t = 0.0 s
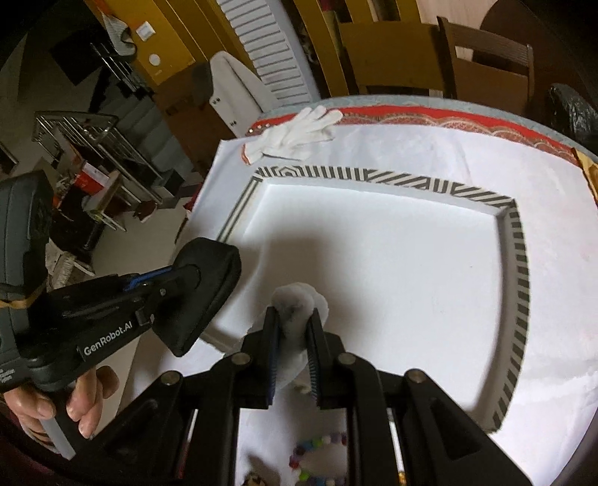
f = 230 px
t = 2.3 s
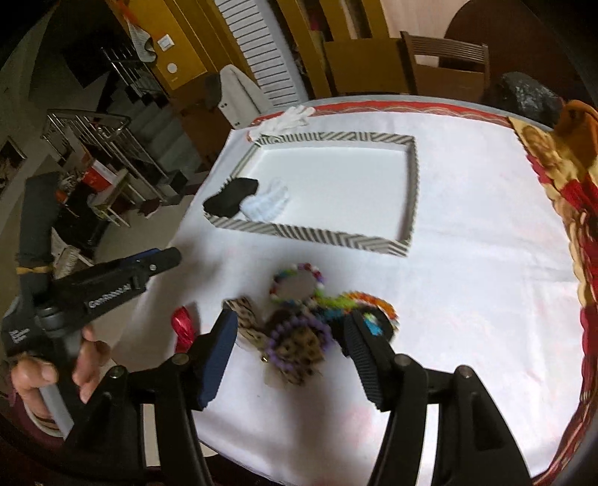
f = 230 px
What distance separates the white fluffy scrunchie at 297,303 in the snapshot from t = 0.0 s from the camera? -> Approximately 114 mm
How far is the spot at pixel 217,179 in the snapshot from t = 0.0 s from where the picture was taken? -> Approximately 392 mm
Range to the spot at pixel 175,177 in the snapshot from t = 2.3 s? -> Approximately 2038 mm
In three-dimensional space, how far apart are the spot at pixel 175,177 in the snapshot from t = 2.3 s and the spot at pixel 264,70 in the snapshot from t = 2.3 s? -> Approximately 1566 mm
